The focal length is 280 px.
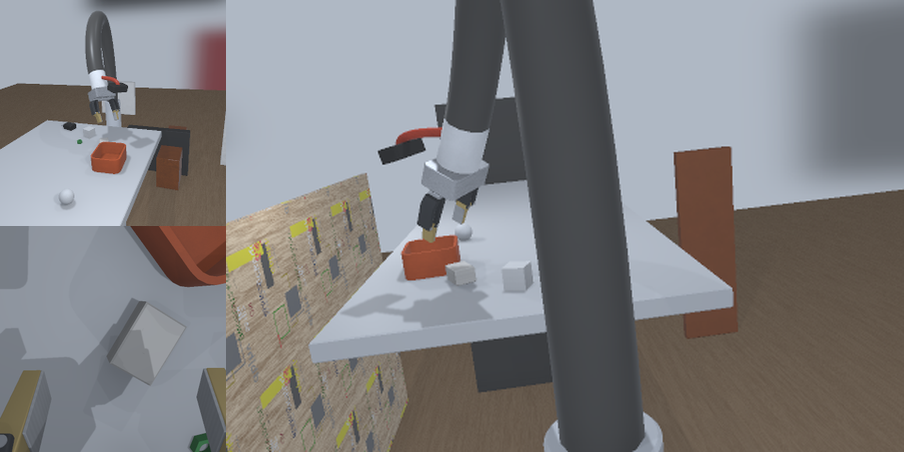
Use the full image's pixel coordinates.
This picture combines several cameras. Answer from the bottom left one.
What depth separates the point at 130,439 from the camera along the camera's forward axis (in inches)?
9.16

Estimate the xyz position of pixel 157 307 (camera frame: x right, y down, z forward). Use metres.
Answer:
(0.035, -0.025, 0.218)

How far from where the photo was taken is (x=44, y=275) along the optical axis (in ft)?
0.671

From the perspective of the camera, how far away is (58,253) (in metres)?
0.203

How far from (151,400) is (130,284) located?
9.6cm

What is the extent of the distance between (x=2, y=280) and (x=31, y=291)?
0.021 meters

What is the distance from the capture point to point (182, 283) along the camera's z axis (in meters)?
0.202

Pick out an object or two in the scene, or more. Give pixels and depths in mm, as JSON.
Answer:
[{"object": "block", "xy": [146, 342], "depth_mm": 194}, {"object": "nut", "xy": [199, 442], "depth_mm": 229}]

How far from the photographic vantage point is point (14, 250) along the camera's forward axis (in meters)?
0.200

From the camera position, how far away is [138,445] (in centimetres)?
23.5

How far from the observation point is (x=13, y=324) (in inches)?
8.17

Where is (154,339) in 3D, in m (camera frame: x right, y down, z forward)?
(0.029, 0.000, 0.194)

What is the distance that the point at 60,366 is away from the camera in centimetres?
21.6
